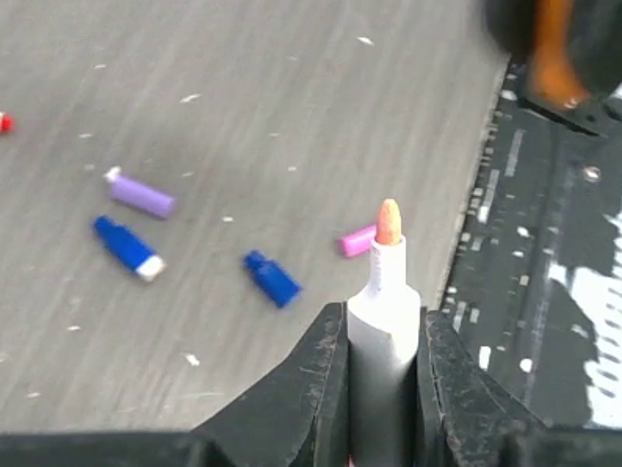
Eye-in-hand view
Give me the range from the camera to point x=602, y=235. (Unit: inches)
~16.9 inches.
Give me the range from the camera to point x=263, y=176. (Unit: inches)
~15.4 inches.
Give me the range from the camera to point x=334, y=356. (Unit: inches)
~4.3 inches.
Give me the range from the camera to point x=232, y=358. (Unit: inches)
~13.7 inches.
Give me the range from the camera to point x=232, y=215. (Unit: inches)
~14.8 inches.
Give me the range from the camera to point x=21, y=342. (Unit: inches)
~13.0 inches.
